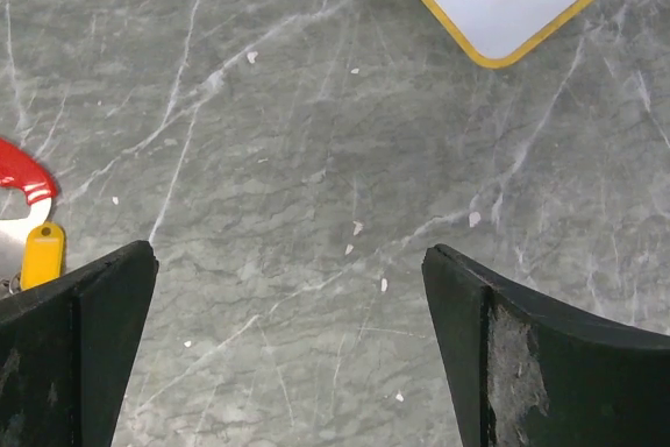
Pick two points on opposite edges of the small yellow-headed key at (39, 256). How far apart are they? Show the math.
True size ≈ 2.3 cm
Edges: (25, 254), (61, 259)
Size in pixels = √((61 − 25)² + (259 − 254)²) = 36 px
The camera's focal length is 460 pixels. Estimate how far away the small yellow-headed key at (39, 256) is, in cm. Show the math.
Depth = focal length × true size ÷ size in pixels = 460 × 2.3 ÷ 36 = 29.4 cm
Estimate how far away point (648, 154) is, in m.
0.312
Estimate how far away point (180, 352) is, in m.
0.283
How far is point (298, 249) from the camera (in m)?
0.298
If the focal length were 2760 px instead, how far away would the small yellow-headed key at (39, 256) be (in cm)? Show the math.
Depth = focal length × true size ÷ size in pixels = 2760 × 2.3 ÷ 36 = 176.3 cm
